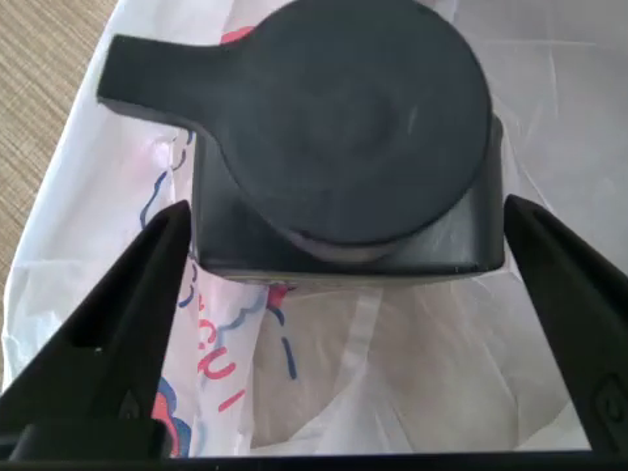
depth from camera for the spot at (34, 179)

Roughly 198 millimeters from the viewpoint.

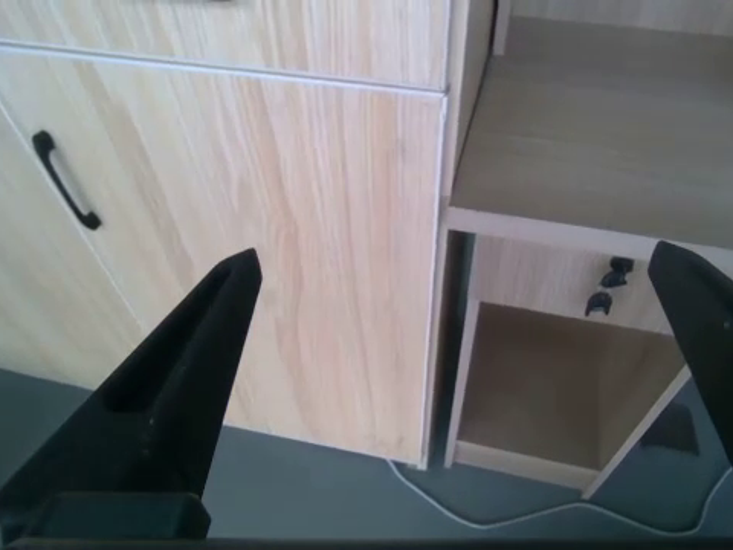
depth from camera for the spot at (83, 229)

Roughly 712 millimeters from the viewpoint.

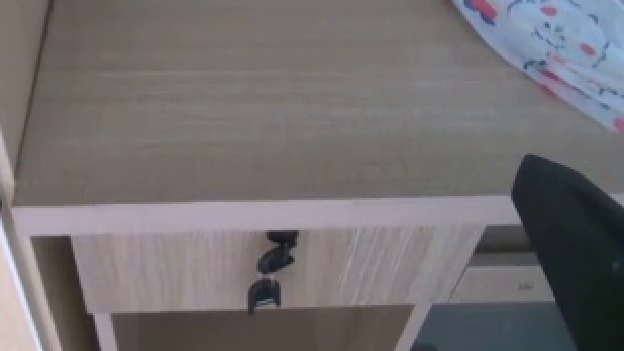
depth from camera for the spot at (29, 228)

Roughly 413 millimeters from the viewpoint.

